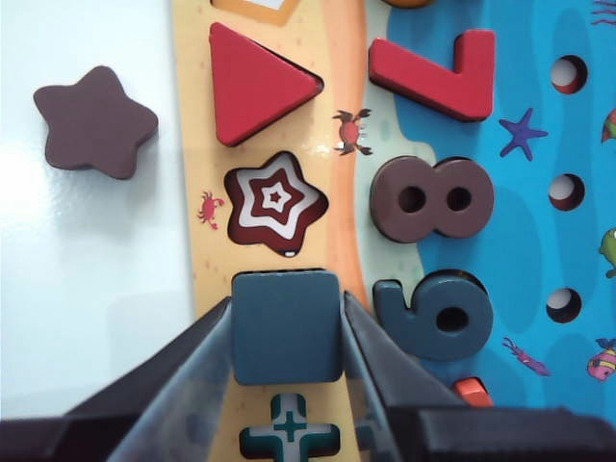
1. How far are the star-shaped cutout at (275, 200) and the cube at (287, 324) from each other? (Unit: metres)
Estimated: 0.041 m.
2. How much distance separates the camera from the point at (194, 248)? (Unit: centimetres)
Roughly 13.9 cm.
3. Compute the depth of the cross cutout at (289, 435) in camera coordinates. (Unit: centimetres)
15.1 cm from the camera.
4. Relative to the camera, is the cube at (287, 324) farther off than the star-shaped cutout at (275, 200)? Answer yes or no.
no
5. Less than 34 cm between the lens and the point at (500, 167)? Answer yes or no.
yes
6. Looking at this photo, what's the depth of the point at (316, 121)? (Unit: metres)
It's about 0.134 m away.
